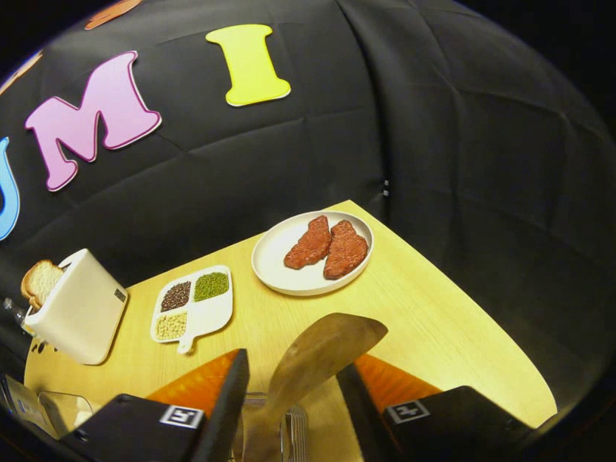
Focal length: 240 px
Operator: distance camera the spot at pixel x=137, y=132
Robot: ~39.1 cm
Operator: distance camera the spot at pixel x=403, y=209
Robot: ~78.7 cm
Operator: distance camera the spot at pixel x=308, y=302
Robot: ~31.2 cm
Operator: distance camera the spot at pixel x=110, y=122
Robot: ~34.0 cm
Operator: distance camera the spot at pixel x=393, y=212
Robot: ~83.6 cm
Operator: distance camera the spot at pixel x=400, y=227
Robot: ~83.9 cm
